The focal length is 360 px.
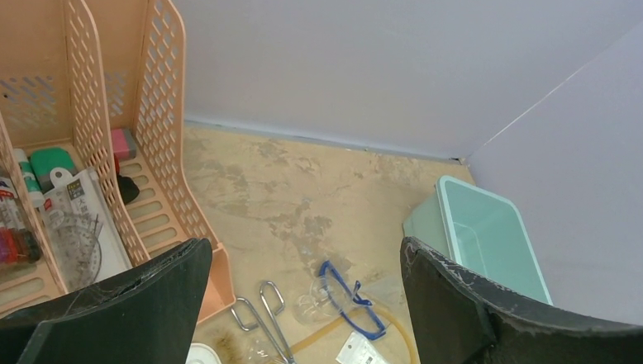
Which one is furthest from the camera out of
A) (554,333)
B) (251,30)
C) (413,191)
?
(413,191)

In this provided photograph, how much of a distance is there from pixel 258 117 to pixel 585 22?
657 millimetres

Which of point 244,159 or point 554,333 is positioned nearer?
point 554,333

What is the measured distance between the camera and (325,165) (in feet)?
2.413

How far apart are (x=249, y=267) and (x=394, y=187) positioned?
1.312 ft

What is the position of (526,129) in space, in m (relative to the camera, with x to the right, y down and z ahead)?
(0.517, -0.133, 0.891)

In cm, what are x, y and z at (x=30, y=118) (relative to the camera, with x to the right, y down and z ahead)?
(-35.7, -7.8, 43.2)

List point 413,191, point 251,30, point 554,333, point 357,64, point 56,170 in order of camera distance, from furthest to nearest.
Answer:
point 413,191 → point 357,64 → point 251,30 → point 56,170 → point 554,333

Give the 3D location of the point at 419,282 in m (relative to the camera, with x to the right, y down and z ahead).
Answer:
(0.033, 0.034, 0.120)

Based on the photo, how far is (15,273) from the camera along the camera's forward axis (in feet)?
1.311

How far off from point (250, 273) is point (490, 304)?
0.493m

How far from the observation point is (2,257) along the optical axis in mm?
369

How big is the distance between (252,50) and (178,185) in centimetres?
23.9

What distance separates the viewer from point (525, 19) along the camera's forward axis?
0.633 metres

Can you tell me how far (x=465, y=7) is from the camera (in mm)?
581

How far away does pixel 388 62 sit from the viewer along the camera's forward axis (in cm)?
64.5

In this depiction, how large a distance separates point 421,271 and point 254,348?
16.92 inches

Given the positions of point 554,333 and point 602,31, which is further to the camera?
point 602,31

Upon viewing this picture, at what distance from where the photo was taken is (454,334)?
89 millimetres

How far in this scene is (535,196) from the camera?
85.4cm

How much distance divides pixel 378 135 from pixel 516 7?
0.362 meters

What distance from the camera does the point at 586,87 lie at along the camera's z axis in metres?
0.778

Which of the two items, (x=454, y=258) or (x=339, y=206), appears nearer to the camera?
(x=454, y=258)
